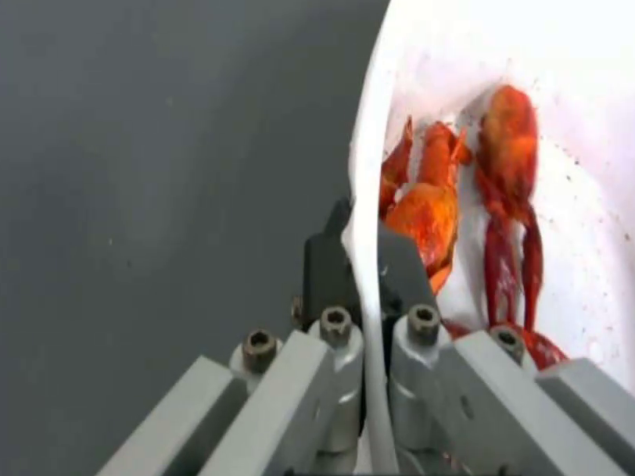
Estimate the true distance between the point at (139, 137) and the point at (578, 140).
About 23.0cm
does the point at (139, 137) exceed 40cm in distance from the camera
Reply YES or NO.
NO
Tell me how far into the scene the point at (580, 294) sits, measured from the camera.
About 20.1cm
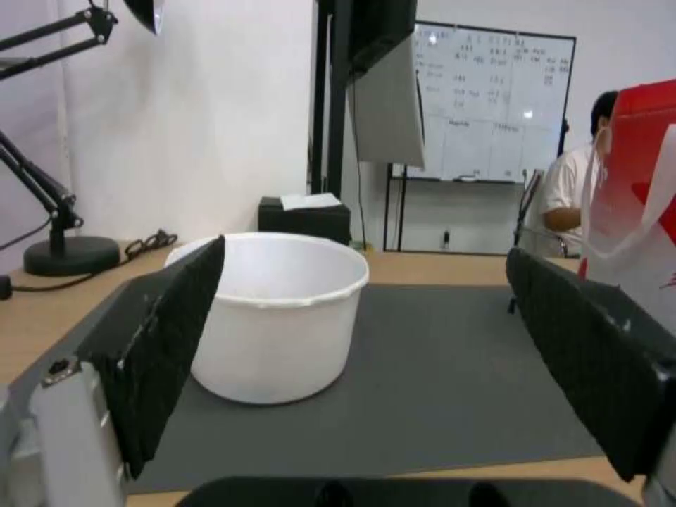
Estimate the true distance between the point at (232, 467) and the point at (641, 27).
About 416.2cm
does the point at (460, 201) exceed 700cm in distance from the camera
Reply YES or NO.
NO
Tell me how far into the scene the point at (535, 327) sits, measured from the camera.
About 10.5cm
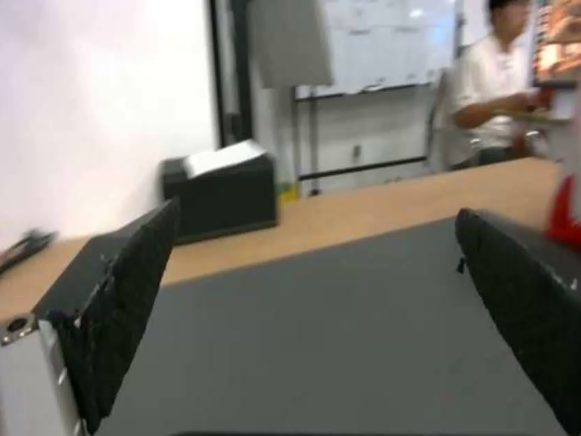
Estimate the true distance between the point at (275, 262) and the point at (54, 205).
About 43.9cm
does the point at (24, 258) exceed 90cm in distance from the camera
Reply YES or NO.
NO
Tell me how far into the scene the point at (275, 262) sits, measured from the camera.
About 48.4cm
